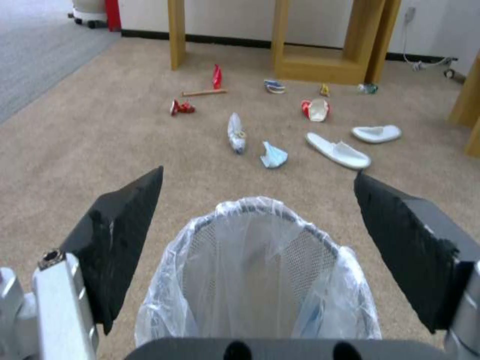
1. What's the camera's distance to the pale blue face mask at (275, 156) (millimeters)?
900 millimeters
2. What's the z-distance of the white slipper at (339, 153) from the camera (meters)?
0.954 meters
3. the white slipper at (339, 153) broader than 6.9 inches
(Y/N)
N
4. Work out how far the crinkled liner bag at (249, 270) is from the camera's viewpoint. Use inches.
14.8 inches
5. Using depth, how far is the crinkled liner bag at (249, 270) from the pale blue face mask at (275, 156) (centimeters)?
56.4 centimeters
